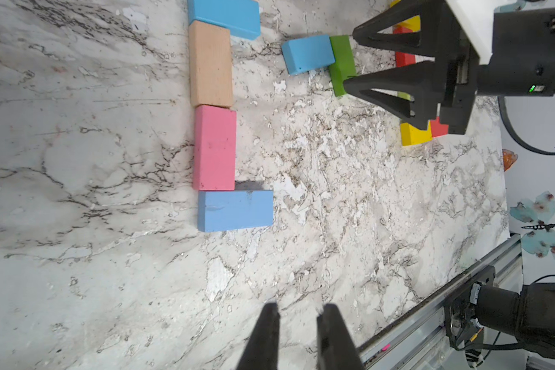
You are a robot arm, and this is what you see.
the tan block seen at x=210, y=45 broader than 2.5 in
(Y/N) N
